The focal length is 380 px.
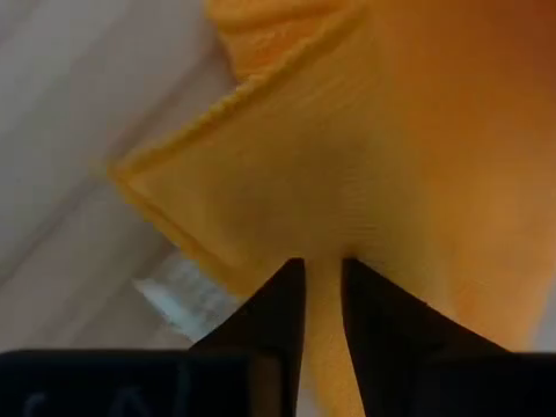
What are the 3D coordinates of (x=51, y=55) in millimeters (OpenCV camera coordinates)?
(-57, -39, 97)

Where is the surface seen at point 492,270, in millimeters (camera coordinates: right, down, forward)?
(80, 23, 135)

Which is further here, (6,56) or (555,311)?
(555,311)

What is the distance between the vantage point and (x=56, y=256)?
103mm

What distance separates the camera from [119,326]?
4.32 inches

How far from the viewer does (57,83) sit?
0.098 meters

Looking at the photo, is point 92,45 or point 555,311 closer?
point 92,45

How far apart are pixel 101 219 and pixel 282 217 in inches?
1.97

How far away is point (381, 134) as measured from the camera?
0.114 metres

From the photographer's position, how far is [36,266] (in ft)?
0.333

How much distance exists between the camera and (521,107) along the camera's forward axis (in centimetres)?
12.8

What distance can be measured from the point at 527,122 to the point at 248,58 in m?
0.101

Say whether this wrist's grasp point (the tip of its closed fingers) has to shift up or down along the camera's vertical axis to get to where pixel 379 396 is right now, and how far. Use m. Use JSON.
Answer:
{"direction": "down", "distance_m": 0.018}

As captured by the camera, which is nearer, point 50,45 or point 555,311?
point 50,45

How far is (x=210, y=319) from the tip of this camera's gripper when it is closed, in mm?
37

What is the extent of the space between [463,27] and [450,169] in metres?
0.046

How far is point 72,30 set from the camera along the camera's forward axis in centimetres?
9.7

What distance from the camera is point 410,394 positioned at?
59 mm

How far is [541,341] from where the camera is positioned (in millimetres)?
164

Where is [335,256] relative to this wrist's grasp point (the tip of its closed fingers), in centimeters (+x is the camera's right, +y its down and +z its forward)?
(0.3, -0.5, 0.5)

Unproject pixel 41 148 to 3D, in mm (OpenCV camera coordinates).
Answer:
(-61, -15, 98)

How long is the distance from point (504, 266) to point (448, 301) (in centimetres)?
2.8

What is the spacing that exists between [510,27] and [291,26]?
7.6cm

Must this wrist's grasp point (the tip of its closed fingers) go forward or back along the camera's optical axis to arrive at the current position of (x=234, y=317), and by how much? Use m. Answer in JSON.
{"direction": "back", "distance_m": 0.040}

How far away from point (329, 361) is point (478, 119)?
0.095m
